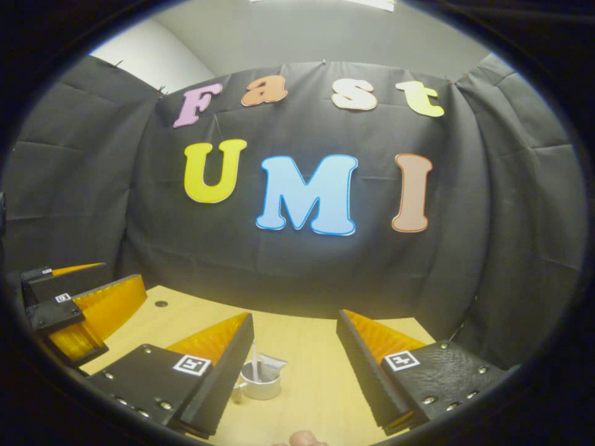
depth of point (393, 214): 0.612 m
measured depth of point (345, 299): 0.649 m
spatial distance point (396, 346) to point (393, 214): 0.607 m
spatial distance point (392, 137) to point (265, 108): 0.562 m
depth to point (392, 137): 0.641 m
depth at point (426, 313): 0.558 m
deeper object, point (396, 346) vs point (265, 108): point (265, 108)
